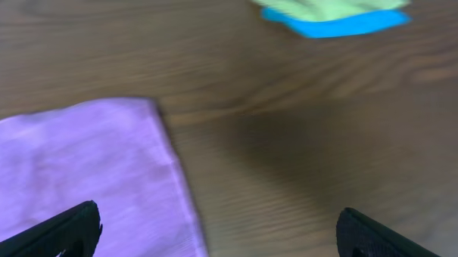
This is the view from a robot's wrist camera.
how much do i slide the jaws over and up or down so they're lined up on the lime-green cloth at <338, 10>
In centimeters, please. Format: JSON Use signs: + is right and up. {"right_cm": 16.2, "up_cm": 8.7}
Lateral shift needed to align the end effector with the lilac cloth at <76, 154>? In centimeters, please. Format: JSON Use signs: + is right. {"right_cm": -17.0}
